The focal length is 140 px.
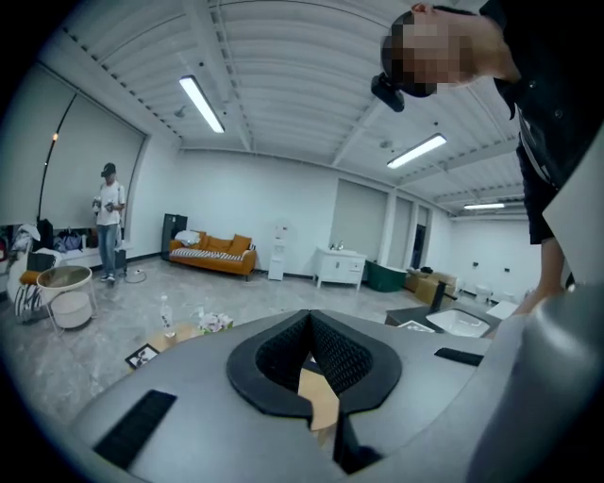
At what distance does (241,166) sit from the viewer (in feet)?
9.391

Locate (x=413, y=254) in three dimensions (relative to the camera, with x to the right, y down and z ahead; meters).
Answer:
(3.354, 0.441, 3.828)

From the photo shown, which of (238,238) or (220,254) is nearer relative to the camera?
(220,254)

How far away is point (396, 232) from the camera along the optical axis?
11.992ft

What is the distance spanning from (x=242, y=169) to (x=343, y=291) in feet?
11.434

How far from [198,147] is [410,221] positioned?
19.598ft

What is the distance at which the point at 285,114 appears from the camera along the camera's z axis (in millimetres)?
1801

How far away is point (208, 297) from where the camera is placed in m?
1.642

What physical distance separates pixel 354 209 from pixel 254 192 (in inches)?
94.98

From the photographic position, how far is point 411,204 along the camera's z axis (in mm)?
3683

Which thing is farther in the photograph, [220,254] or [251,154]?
[251,154]

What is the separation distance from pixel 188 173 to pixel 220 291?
2925mm

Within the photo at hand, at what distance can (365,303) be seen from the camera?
92.47 inches

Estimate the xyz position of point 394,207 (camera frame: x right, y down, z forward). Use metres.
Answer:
(2.428, -0.913, 3.494)

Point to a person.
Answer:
(110, 221)

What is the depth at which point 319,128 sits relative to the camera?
2073mm

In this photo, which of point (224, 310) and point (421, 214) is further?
point (421, 214)

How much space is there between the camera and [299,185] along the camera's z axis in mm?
3100
